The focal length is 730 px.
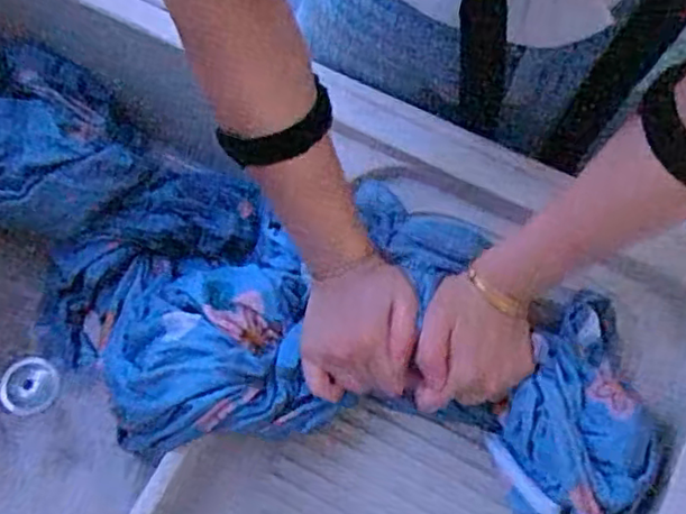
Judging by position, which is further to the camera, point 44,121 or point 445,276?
point 44,121

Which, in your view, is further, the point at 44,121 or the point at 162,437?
the point at 44,121

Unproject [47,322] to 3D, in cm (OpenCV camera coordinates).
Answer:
(-30.1, 6.7, 72.9)

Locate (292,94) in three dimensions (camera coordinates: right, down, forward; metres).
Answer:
(-0.031, -0.098, 0.451)

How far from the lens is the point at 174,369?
0.547 meters

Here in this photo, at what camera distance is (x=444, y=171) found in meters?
0.605

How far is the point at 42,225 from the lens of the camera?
701 mm

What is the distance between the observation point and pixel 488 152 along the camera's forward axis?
0.603 meters

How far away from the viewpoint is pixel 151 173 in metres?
0.751

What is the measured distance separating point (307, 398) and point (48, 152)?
371 mm

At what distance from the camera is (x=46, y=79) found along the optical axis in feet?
2.433

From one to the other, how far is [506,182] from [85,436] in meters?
0.462

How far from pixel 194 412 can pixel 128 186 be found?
30.1 cm

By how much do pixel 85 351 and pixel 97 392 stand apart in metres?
0.042

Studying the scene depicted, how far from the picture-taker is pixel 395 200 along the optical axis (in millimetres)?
581

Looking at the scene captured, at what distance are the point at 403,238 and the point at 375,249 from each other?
0.080 feet

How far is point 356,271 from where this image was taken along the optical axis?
21.13 inches

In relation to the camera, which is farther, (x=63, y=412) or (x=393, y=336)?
(x=63, y=412)

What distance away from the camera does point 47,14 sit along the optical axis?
754 millimetres

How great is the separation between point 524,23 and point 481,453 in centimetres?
31.4

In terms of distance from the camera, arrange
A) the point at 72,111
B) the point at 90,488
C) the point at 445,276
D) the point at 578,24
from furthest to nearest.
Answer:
the point at 72,111 > the point at 90,488 > the point at 445,276 > the point at 578,24

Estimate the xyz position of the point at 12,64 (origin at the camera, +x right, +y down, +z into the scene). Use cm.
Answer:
(-33.3, -19.2, 74.1)

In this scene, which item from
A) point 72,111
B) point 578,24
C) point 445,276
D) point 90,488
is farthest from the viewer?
point 72,111
